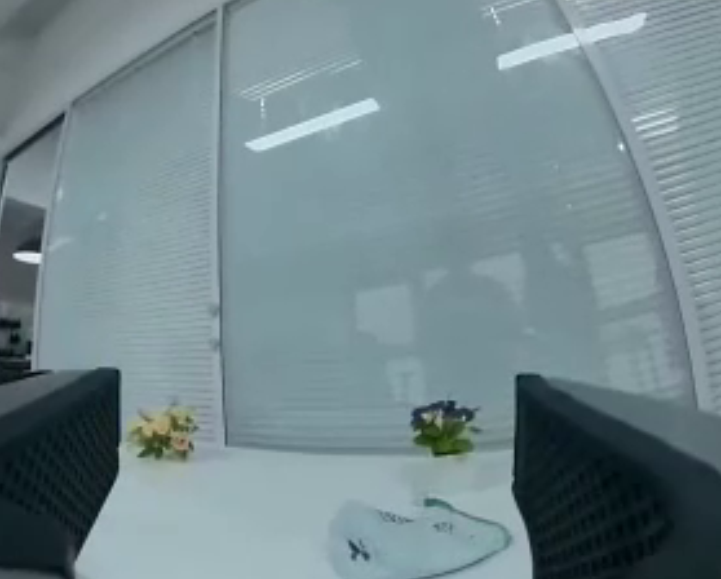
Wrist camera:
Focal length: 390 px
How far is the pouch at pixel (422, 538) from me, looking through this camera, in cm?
The depth is 41.7 centimetres.
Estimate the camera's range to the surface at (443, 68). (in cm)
89.0 centimetres, roughly.
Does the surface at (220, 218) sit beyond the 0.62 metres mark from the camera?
yes
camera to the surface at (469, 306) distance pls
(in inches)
The camera is 33.7 inches from the surface at (469, 306).
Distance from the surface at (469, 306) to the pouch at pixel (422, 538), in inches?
About 20.6 inches apart.
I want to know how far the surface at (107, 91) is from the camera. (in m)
It's about 1.439 metres away.
